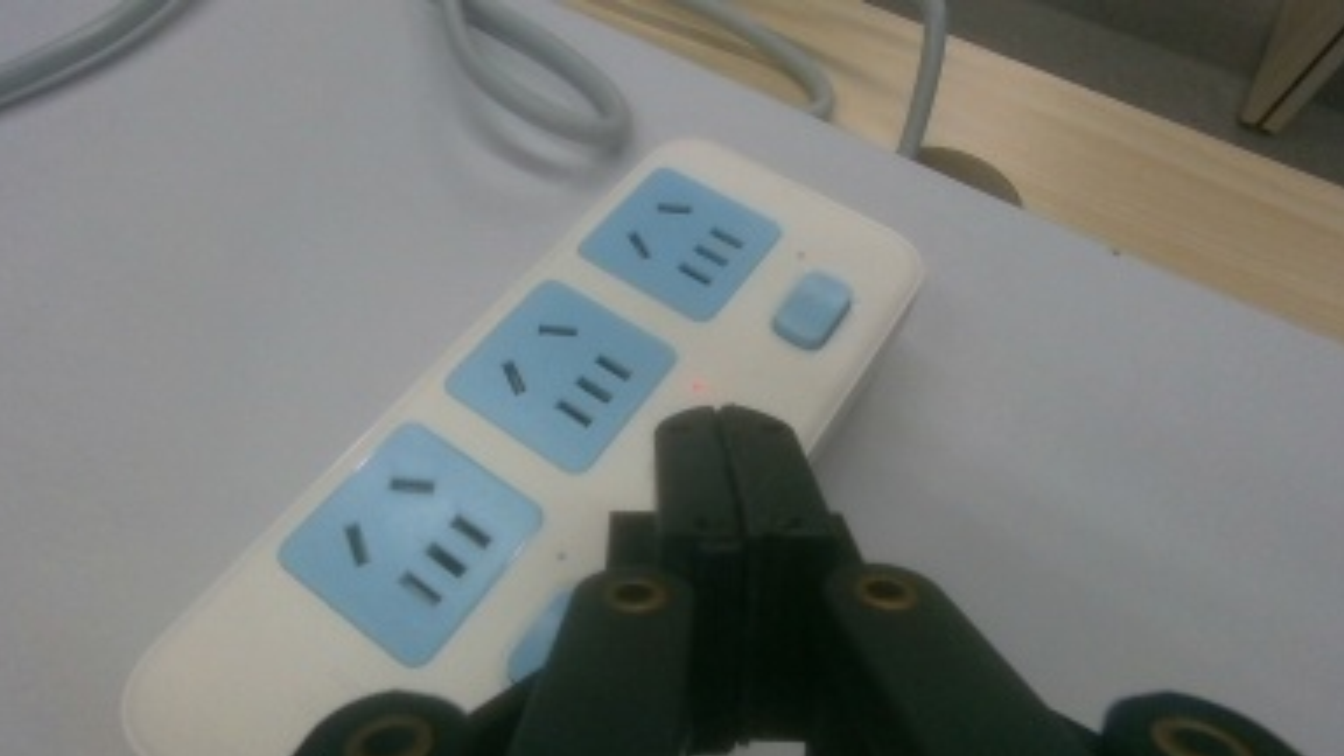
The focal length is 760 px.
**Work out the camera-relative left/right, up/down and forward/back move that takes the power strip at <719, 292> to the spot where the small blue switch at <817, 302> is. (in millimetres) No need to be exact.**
right by 20 millimetres, down by 3 millimetres and back by 2 millimetres

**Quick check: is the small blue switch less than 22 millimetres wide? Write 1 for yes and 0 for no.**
1

